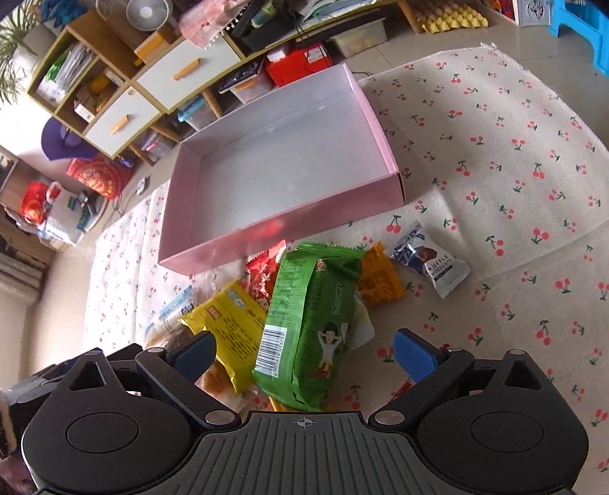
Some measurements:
Question: Need depth of the green pack at (309, 325) from the camera.
(A) 16.4 cm (B) 11.3 cm
Answer: A

Question: please estimate depth for the chocolate at (433, 263)
(A) 35.5 cm (B) 65.6 cm (C) 19.2 cm (D) 10.4 cm
Answer: C

Question: How far does the yellow pack at (231, 325) lie from the point of view of this shot?
(A) 40.7 cm (B) 77.8 cm (C) 148.7 cm (D) 21.3 cm
Answer: D

Question: Between the spot at (385, 354) and the green pack at (309, 325), how far is it?
(A) 7.6 cm (B) 11.4 cm
Answer: A

Question: When you look at this photo, can you tell me which of the two, the spot at (461, 304) or the spot at (422, 226), is positioned farther away from the camera that took it?
(A) the spot at (461, 304) (B) the spot at (422, 226)
Answer: B

Question: Has the spot at (246, 347) got more than 10 cm of space between it and the camera?
(A) Yes (B) No
Answer: A

